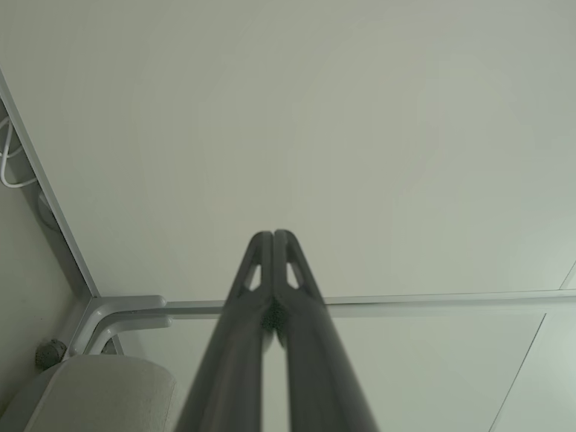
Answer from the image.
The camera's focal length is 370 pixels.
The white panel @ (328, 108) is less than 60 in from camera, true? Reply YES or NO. YES
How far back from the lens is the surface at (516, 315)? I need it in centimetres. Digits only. 93.0
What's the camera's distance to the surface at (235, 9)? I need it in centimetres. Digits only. 56.1
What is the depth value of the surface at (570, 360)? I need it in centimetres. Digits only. 102.1
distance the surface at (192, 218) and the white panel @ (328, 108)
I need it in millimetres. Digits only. 365
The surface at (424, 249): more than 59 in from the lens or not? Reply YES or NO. NO
